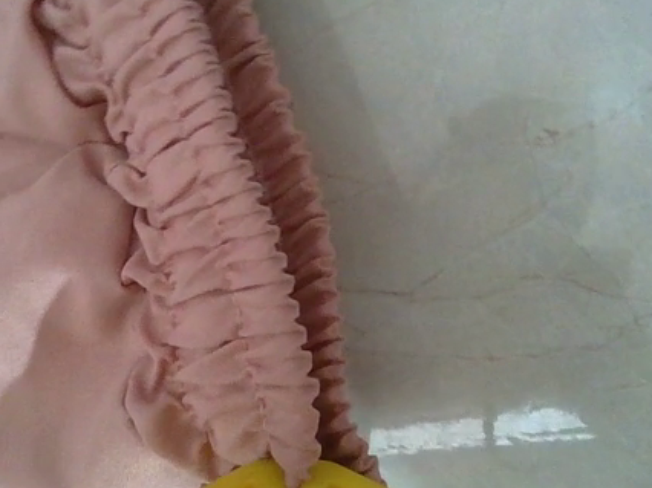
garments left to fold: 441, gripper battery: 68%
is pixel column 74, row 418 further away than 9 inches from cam no
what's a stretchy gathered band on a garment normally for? keeping it snug on the body
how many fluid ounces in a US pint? 16 fluid ounces
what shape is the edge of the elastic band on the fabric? wavy, ruffled
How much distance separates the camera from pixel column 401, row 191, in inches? 5.2 inches
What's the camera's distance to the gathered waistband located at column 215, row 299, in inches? 3.9 inches
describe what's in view A satiny pink garment with a gathered elastic band lies on a shiny, pale marble-look surface, with yellow gripper tips at the bottom edge.
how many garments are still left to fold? There are 441 garments left to fold.
